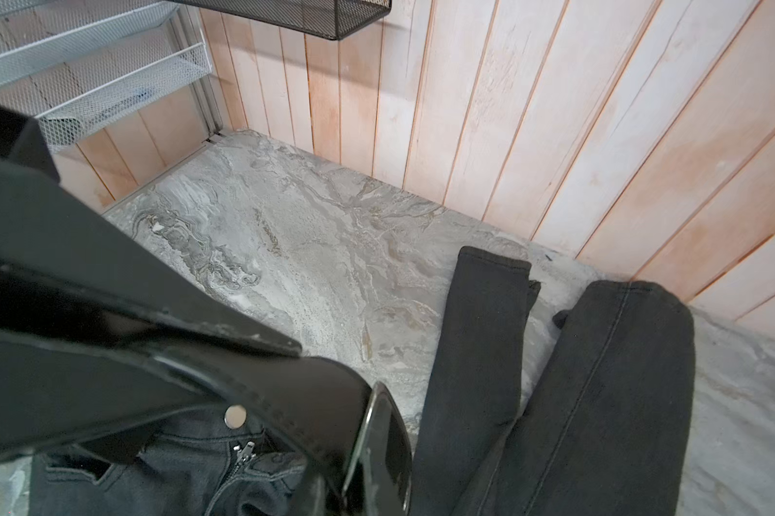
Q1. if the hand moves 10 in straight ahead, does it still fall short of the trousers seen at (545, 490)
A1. No.

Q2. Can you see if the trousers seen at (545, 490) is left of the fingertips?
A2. No.

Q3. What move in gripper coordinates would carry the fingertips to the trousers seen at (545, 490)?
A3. 7.3 in right / 8.1 in down / 5.2 in forward.

